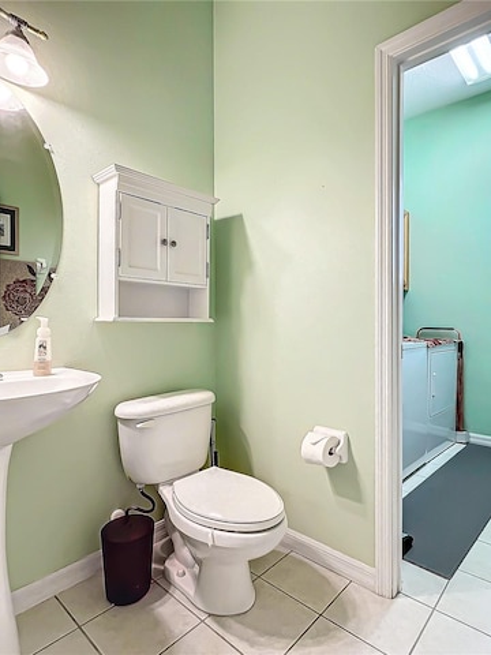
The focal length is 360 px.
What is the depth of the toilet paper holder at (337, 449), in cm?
147.9
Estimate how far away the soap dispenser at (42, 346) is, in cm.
128.3
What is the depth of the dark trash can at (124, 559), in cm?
134.2
